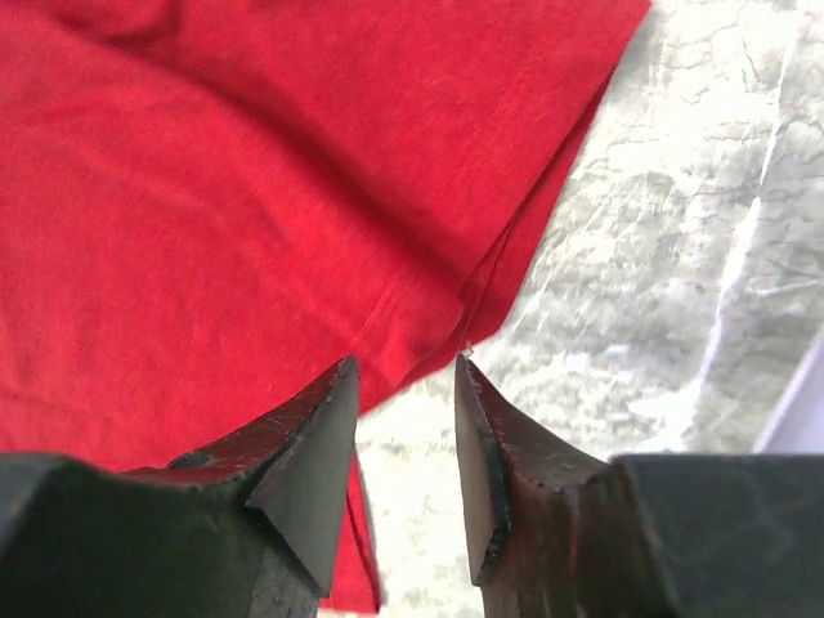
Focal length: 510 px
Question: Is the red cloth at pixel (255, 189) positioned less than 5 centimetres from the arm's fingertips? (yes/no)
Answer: No

